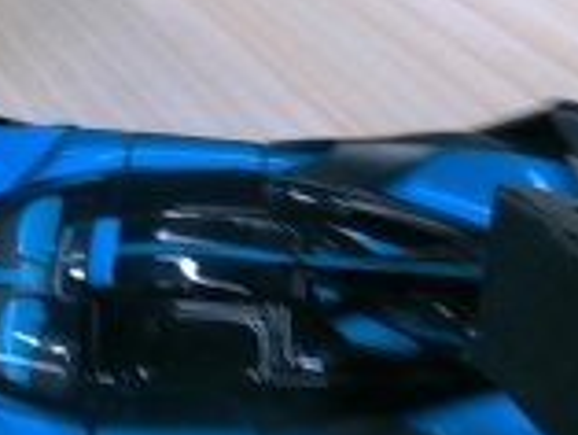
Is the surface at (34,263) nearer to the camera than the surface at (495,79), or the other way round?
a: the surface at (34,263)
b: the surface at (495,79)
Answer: a
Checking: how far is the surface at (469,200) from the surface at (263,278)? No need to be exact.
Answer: 4cm
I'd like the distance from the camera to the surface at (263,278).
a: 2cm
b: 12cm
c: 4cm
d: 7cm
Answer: b
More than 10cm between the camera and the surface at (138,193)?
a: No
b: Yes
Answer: b
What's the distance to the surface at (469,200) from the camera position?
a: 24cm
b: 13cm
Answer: b
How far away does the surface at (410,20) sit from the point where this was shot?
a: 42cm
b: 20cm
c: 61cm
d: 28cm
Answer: b
